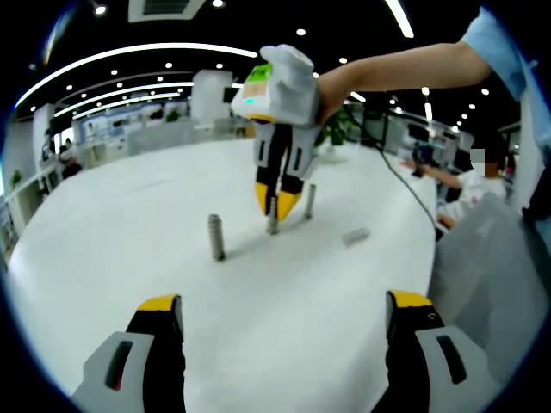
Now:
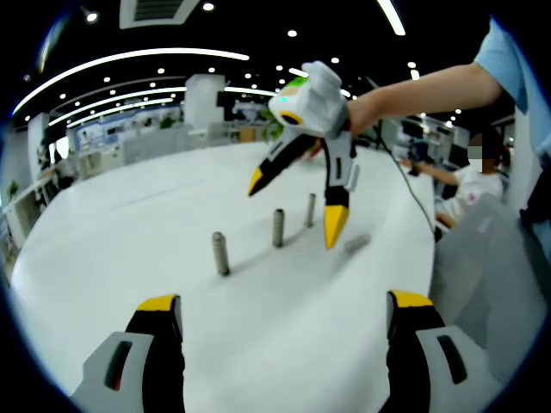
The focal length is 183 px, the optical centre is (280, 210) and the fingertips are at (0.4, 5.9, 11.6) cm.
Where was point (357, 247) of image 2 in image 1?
[356, 240]
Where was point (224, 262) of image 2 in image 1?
[219, 246]
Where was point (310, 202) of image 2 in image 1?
[310, 194]
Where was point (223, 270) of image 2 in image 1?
[218, 254]
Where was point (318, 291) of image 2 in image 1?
[314, 281]
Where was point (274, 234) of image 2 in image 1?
[270, 222]
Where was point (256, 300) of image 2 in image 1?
[249, 286]
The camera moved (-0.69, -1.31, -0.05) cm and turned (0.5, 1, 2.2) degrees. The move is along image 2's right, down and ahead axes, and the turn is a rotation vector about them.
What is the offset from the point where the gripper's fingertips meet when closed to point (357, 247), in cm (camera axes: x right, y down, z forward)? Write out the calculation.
Match in image 1: (356, 240)
Lens distortion: small
With the camera's turn undone = (356, 240) rotated by (-0.5, -1, -2.2) degrees = (354, 239)
Disparity in y = 239 - 247 = -8 px, too small to triangulate
Depth by eye ~ 26.2 cm
Right of the camera ~ 12.0 cm
Down from the camera ~ 5.7 cm
Offset = (right, down, depth) - fingertips = (12.0, 5.7, 26.2) - (0.4, 5.9, 11.6) = (11.6, -0.2, 14.6) cm
Would the fingertips close on that exact spot? no
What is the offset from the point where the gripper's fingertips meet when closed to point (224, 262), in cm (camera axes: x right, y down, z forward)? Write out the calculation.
Match in image 1: (219, 246)
Lens distortion: too large to triangulate
Depth by eye ~ 19.5 cm
Right of the camera ~ -6.4 cm
Down from the camera ~ 5.9 cm
Offset = (right, down, depth) - fingertips = (-6.4, 5.9, 19.5) - (0.4, 5.9, 11.6) = (-6.8, 0.0, 7.9) cm
Would the fingertips close on that exact spot? no
